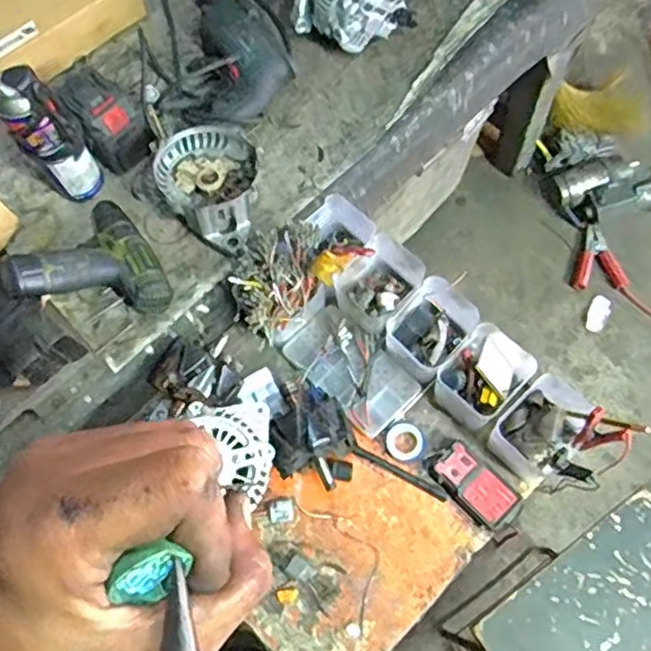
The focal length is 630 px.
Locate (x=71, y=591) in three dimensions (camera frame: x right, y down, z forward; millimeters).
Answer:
(-69, 72, 172)

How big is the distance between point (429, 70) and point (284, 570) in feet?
2.461

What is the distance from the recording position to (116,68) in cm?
100.4

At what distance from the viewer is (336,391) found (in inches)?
33.73

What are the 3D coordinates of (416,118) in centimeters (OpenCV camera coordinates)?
(13.5, -30.8, 94.5)

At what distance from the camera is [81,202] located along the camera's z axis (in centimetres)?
91.6

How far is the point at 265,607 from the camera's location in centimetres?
78.9

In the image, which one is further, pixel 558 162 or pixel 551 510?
pixel 558 162

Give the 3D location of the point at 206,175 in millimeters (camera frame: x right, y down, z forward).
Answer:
(-164, -206, 875)

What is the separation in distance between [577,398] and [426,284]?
233 mm

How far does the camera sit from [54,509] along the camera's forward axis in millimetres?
172

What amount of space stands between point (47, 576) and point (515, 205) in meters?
1.500

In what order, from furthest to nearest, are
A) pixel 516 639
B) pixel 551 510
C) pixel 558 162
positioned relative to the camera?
pixel 558 162 > pixel 551 510 > pixel 516 639

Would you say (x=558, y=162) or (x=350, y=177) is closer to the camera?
(x=350, y=177)

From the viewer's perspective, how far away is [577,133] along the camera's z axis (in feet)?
4.856

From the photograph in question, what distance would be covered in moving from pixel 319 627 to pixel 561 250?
1057 millimetres

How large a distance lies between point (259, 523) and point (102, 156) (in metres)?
0.543

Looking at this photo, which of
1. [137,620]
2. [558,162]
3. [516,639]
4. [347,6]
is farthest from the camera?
[558,162]

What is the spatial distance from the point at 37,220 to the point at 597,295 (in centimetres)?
115.9

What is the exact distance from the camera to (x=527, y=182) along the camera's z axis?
5.020 ft

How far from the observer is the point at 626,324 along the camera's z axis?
1.410 meters

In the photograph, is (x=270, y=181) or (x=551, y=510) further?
(x=551, y=510)

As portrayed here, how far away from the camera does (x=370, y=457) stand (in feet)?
2.745
